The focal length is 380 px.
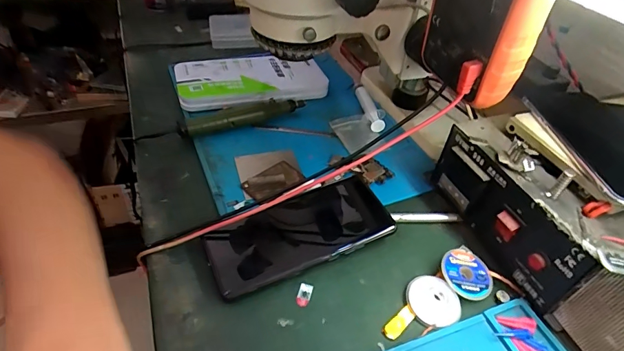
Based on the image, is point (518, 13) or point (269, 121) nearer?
point (518, 13)

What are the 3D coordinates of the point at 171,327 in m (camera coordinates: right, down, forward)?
(-0.105, 0.114, 0.289)

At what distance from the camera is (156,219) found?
0.36 m

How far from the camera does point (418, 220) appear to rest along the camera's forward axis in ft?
1.25

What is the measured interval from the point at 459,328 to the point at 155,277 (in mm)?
251

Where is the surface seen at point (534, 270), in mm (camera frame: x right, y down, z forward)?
(175, 75, 304)

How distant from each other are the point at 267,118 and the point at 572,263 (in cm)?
34.1

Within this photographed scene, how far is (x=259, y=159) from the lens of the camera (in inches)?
16.99

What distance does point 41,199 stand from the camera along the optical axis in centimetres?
25.2

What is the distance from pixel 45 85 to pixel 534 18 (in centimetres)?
100.5

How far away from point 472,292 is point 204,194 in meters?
0.26

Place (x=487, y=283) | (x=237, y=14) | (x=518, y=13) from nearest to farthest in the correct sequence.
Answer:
(x=518, y=13)
(x=487, y=283)
(x=237, y=14)

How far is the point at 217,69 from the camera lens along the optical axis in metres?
0.53

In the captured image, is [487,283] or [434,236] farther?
[434,236]

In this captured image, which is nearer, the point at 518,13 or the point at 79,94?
the point at 518,13

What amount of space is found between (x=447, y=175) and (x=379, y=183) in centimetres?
7.3

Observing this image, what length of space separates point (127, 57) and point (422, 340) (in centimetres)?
56.1

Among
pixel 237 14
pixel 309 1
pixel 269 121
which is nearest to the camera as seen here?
pixel 309 1

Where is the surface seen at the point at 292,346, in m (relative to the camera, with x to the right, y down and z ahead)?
(-0.015, 0.127, 0.287)

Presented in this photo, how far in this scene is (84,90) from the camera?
0.90m

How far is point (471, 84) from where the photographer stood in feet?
0.92

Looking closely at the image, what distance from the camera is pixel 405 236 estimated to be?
1.210ft

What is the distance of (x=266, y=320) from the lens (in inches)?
11.80
